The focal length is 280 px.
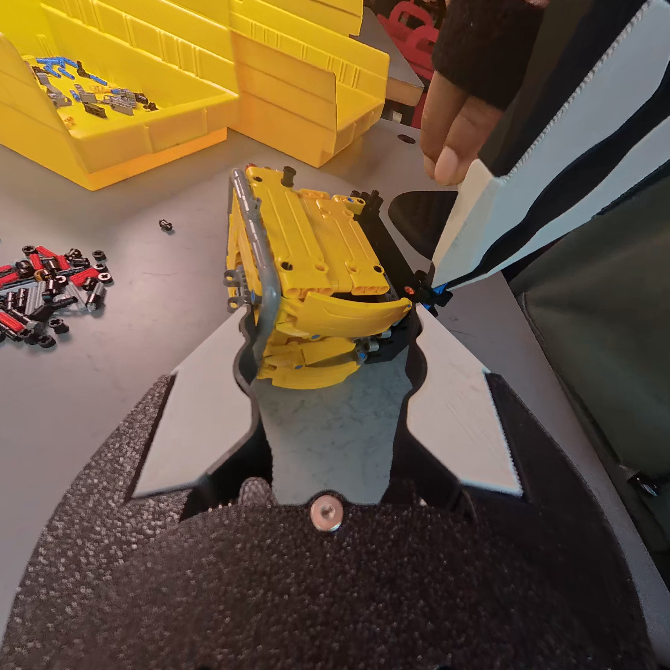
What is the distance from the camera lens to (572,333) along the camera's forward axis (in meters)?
0.251

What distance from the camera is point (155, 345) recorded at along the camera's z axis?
184 millimetres

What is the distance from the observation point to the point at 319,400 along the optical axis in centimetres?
19.0

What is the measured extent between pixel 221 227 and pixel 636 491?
38.0 centimetres

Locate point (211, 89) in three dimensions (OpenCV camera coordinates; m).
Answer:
(-0.145, -0.289, 0.331)

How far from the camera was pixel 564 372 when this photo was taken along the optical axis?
246 mm

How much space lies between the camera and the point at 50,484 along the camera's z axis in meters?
0.133

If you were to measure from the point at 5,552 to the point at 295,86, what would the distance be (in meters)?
0.427

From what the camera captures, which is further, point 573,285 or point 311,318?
point 573,285

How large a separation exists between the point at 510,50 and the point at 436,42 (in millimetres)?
25

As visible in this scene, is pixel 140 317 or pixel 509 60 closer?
pixel 509 60

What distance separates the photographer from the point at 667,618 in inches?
6.32

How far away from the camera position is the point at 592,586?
0.047 meters

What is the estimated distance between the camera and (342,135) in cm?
35.6

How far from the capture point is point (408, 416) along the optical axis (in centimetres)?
7.6

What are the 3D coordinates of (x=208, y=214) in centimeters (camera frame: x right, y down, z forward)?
(-12.3, -11.7, 27.3)

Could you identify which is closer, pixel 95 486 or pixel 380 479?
pixel 95 486

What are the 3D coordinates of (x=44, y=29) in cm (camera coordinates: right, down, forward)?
(-36.8, -38.8, 35.6)

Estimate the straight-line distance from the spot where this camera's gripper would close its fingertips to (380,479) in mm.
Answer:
107

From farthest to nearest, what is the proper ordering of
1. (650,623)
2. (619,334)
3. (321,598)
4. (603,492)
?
(619,334)
(603,492)
(650,623)
(321,598)

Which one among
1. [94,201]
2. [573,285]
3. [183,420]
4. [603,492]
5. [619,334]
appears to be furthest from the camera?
[573,285]

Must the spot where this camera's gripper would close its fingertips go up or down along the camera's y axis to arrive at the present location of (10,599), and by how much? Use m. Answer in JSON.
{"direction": "down", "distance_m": 0.119}

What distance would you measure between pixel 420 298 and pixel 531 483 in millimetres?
102

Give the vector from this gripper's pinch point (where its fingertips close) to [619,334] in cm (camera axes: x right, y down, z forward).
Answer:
(22.0, 1.4, 6.5)

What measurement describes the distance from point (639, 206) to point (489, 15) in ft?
0.844

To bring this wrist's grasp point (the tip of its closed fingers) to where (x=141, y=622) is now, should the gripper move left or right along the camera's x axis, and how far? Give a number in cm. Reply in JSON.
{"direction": "left", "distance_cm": 2.8}

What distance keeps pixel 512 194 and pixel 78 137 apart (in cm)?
29.3
